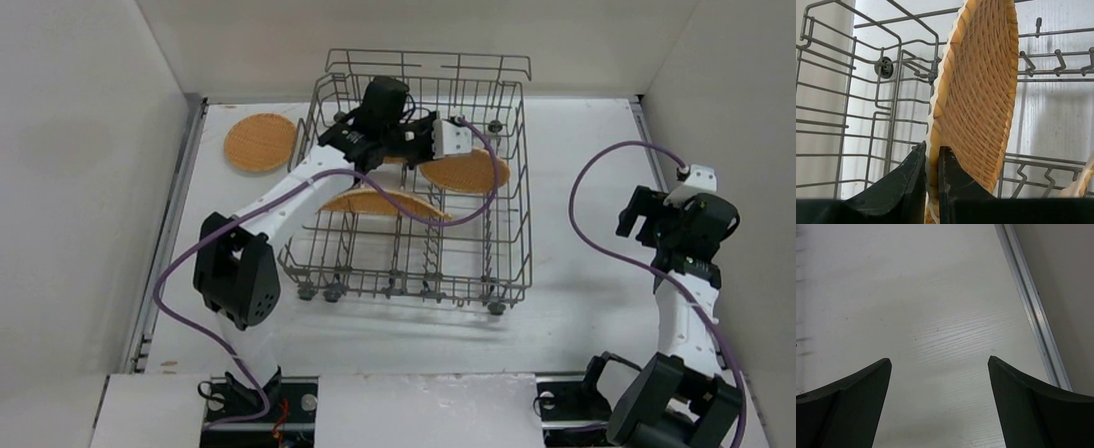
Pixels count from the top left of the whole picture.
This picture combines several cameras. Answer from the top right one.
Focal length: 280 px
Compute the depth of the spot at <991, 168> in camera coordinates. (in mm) 244 mm
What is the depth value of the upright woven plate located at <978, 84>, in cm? 20.3 cm
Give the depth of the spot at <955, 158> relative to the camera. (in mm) 120 mm
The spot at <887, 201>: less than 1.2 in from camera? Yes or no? no
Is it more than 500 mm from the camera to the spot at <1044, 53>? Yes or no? no
